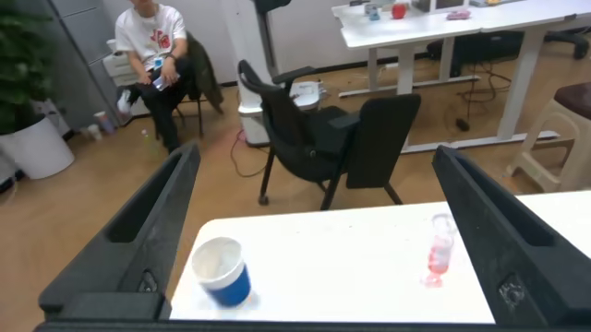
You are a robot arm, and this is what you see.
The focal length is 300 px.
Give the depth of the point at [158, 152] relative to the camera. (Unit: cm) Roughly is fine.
237
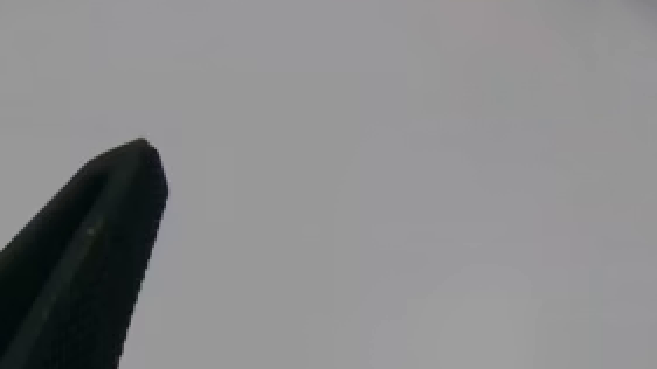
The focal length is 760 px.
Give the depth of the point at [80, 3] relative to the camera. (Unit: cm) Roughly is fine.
44
